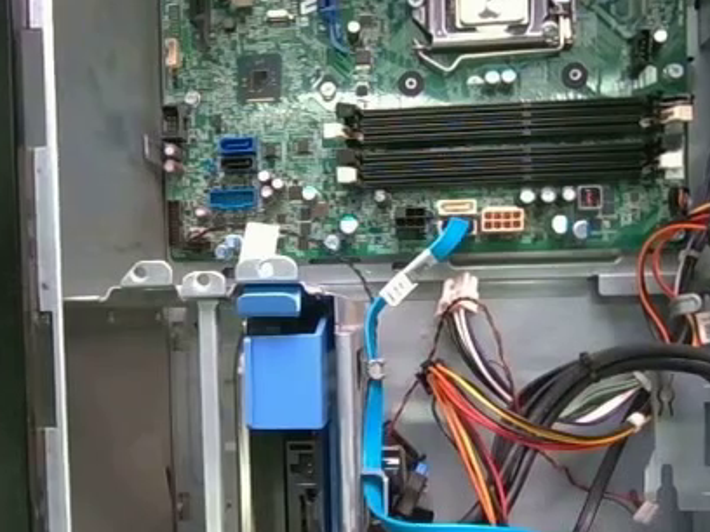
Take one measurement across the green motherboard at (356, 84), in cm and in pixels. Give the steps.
Physical size: about 24.7 cm
Edges: (166, 84), (689, 84)
Size in the image = 689 - 166 = 523 px
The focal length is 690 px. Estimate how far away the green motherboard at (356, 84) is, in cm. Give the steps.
Distance = focal length * physical size / size in the image = 690 * 24.7 / 523 = 32.6 cm
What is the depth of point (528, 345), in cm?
33.4
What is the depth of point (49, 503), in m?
0.19
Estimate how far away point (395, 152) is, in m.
0.32
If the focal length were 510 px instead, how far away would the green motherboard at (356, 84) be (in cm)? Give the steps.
Distance = focal length * physical size / size in the image = 510 * 24.7 / 523 = 24.1 cm
